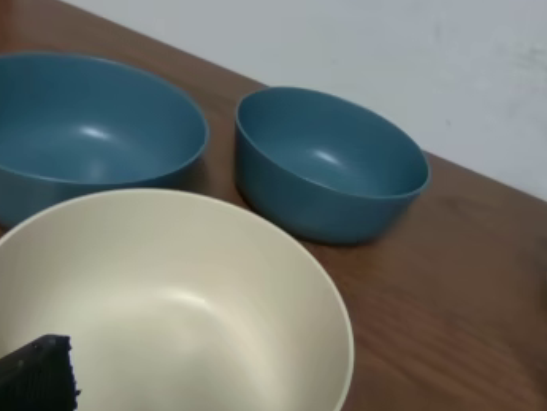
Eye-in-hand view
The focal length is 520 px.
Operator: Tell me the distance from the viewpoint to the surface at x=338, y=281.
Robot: It's 37.5 centimeters away.
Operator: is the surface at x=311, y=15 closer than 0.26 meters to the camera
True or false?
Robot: False.
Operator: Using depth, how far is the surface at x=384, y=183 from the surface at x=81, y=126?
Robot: Close to 25.8 centimeters.
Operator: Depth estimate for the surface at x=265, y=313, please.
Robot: 29.6 centimeters from the camera.
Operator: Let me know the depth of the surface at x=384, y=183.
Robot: It's 45.5 centimeters away.
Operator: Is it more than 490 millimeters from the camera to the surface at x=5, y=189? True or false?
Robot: False.
